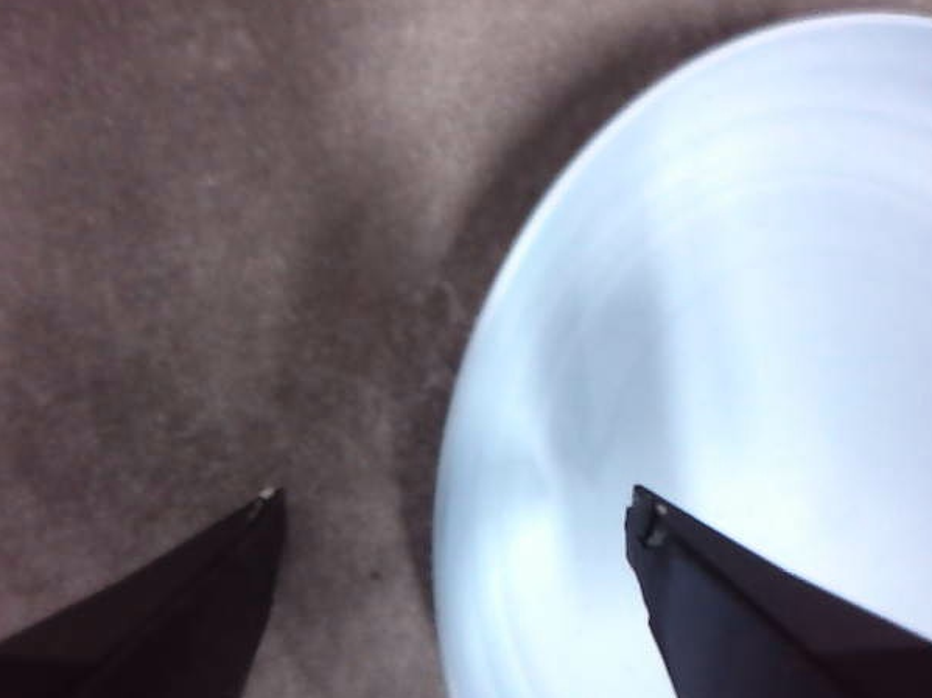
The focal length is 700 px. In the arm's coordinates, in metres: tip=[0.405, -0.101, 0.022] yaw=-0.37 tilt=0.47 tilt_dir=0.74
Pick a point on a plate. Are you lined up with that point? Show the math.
Plate: pixel (725, 355)
Spot straight below the gripper: (456, 512)
Gap right in the picture ≈ 0.063 m
Gap up in the picture ≈ 0.031 m
Picture right, in the arm's axes = (cos(yaw), sin(yaw)) = (cos(-0.37), sin(-0.37)) = (0.932, -0.362)
Picture up, in the arm's axes = (-sin(yaw), cos(yaw)) = (0.362, 0.932)
Move = gap right × picture right + gap up × picture up = 0.063 × (0.932, -0.362) + 0.031 × (0.362, 0.932) = (0.070, 0.006) m
Target = tip + move = (0.405, -0.101) + (0.070, 0.006) = (0.475, -0.095) m
Length of the move = √(0.070² + 0.006²) = 0.070 m
Lined up (within 0.02 m)? 0.070 ≥ 0.02, so no
